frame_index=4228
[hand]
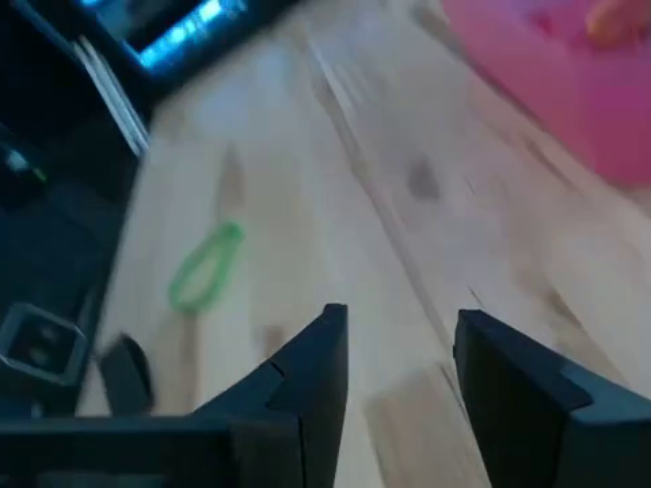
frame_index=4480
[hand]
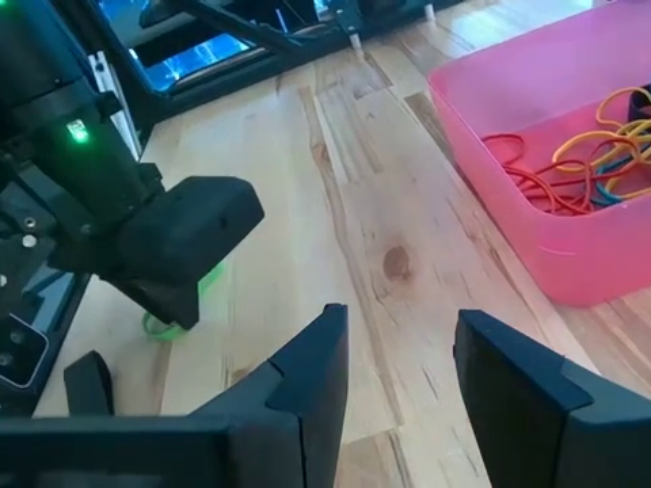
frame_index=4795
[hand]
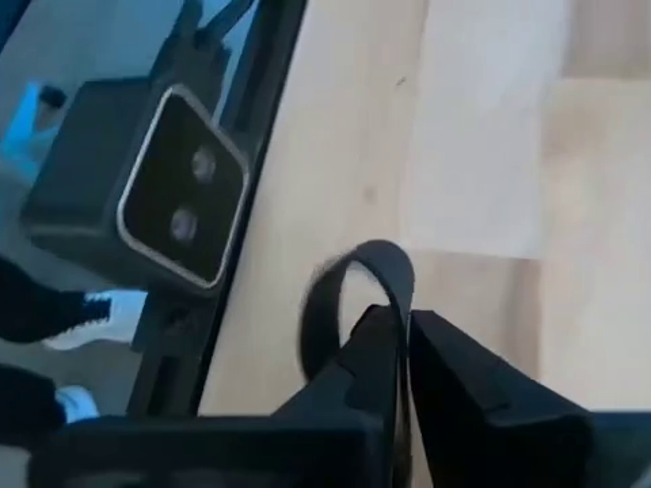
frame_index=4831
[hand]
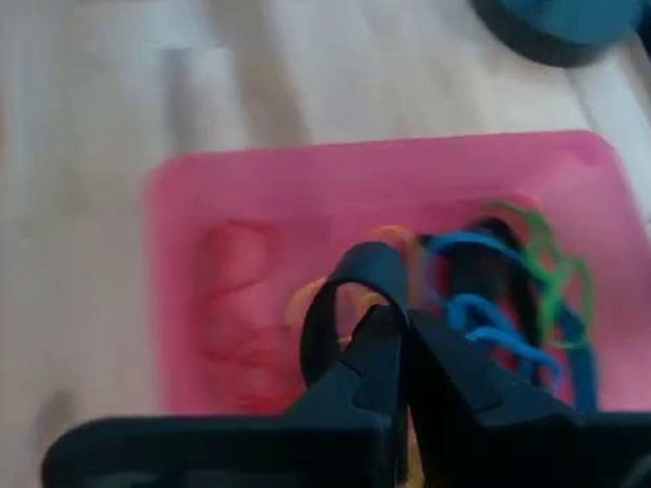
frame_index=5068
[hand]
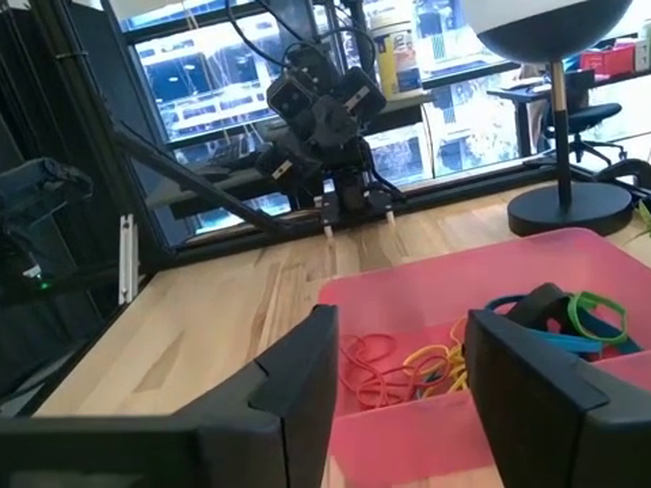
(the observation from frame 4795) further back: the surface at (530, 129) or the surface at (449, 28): The surface at (449, 28)
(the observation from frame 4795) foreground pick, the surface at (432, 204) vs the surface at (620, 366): The surface at (620, 366)
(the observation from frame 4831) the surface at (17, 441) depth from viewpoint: 222 mm
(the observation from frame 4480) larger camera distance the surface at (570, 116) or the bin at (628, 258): The surface at (570, 116)
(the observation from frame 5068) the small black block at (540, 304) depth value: 344 mm
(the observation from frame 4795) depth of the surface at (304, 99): 168 mm
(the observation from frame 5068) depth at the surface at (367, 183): 769 mm
